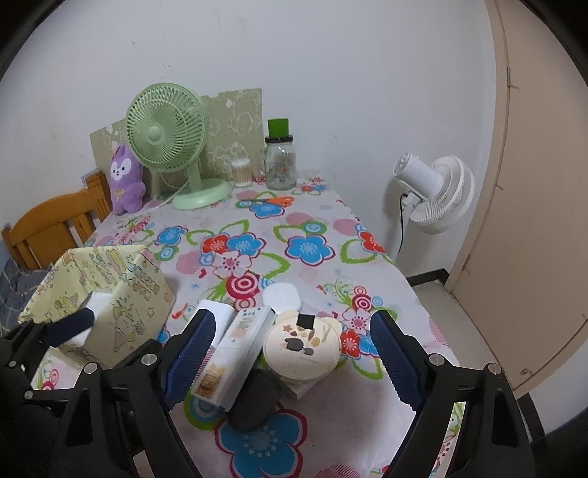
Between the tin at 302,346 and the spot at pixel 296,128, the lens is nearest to the tin at 302,346.
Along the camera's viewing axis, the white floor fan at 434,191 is 593 millimeters out.
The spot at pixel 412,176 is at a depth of 587 millimeters.
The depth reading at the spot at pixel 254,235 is 412 millimeters.
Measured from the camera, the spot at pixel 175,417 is 160 millimeters away.
